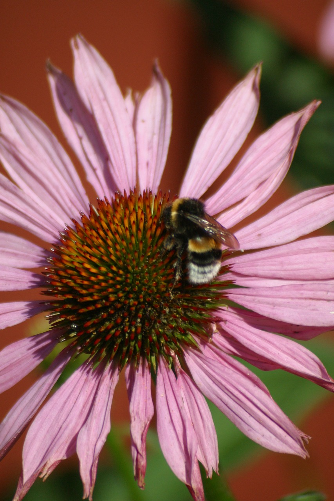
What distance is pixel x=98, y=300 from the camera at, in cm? 13 cm
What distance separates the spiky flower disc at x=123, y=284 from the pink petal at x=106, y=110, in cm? 4 cm
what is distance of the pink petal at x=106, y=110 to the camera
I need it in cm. 14 cm
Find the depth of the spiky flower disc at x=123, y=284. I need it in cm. 13 cm
